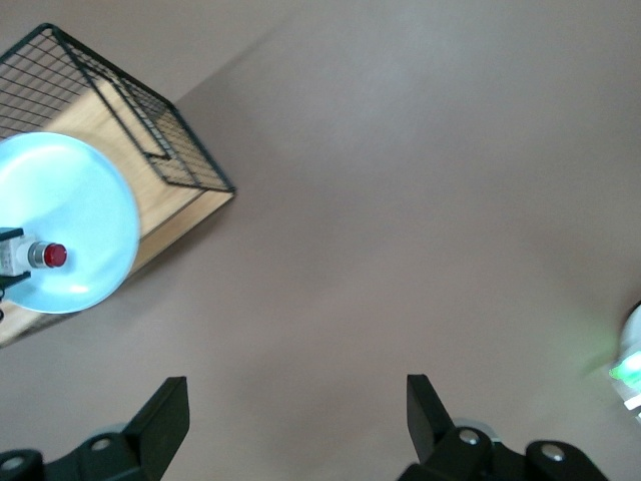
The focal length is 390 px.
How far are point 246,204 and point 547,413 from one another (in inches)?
21.93

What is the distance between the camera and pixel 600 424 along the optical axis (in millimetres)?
592

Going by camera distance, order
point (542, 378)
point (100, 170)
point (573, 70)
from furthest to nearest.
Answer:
point (542, 378) > point (573, 70) > point (100, 170)

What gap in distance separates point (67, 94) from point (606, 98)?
0.762 m

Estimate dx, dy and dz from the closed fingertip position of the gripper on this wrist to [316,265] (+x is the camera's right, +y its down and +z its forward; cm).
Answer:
(0.2, -2.6, 40.8)

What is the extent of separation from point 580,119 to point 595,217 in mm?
142

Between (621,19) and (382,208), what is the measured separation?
0.410 metres

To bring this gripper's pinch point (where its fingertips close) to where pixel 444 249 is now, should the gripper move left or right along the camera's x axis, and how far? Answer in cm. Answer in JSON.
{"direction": "right", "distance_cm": 18.8}

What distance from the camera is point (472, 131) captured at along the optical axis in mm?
545

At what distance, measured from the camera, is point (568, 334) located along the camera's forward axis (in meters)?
0.576

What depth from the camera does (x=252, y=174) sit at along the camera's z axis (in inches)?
22.00

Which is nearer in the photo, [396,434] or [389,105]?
[389,105]

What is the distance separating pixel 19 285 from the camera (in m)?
0.406

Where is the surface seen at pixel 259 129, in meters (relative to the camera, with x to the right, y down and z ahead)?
(-0.090, -0.160, 0.551)

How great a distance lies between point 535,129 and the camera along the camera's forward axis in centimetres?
54.2

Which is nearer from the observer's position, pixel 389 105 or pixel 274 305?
pixel 389 105

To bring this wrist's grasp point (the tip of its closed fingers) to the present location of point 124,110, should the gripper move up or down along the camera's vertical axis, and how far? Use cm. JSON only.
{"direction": "up", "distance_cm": 19.3}

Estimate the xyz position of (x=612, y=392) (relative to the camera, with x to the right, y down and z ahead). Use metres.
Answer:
(0.441, 0.229, 0.586)

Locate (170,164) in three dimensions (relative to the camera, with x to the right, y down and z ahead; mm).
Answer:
(-156, -79, 396)

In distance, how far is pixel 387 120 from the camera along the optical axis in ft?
1.789

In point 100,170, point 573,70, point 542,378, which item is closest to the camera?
point 100,170

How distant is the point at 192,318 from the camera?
1.922 ft

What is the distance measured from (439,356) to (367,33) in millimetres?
478

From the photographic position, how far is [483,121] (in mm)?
543

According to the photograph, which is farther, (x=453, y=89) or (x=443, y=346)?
(x=443, y=346)

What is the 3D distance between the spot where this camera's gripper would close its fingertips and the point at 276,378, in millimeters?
459

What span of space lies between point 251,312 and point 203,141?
0.259 m
